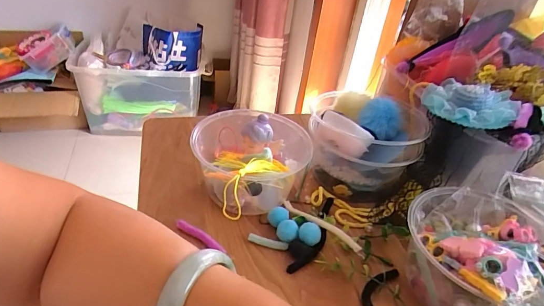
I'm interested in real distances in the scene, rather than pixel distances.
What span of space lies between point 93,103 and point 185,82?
15.78 inches

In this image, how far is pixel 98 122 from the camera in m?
1.525

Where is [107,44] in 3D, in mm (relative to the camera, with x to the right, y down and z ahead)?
(-729, -479, 1562)

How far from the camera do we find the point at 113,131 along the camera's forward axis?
1546mm

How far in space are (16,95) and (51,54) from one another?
231 millimetres

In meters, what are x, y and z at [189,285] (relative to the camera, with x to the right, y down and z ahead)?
(-0.048, 0.077, 0.205)

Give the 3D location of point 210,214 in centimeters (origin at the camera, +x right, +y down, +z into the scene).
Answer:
(-5.9, 6.0, 34.4)

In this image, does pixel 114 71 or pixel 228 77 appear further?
pixel 228 77

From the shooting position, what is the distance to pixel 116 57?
1446 millimetres

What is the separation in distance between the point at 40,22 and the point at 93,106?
475 millimetres

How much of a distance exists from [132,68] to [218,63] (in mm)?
498

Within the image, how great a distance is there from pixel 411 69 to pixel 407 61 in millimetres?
10

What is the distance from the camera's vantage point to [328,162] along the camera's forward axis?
0.383 m

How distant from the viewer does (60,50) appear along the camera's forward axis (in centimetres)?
138.5

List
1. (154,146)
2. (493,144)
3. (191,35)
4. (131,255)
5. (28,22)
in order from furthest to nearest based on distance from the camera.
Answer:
(28,22) > (191,35) > (154,146) > (493,144) > (131,255)

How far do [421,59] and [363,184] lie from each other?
0.155 metres

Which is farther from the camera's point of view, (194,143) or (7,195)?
(194,143)

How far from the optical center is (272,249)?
0.317 metres

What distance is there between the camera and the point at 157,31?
138.3cm

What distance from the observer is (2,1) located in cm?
150.9

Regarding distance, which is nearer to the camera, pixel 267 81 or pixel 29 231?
pixel 29 231

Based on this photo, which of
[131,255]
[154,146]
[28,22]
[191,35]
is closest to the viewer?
[131,255]

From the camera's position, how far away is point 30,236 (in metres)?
0.224
